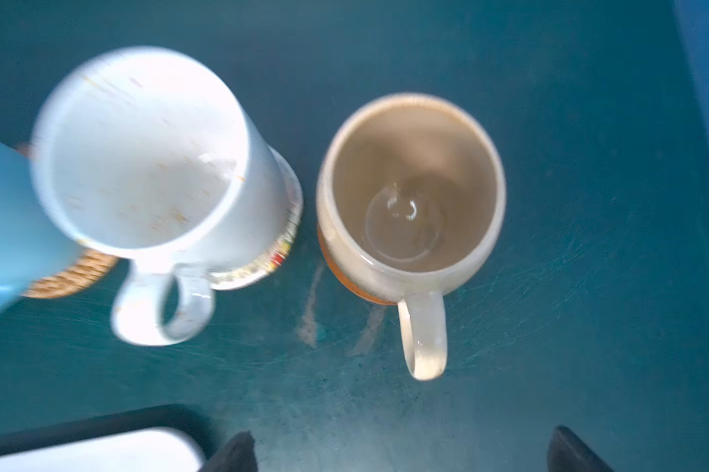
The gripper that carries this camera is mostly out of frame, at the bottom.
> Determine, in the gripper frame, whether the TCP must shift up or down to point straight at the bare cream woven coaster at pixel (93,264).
down
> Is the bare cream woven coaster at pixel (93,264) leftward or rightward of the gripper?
left
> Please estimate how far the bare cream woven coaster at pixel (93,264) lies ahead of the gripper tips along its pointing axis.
about 148 millimeters
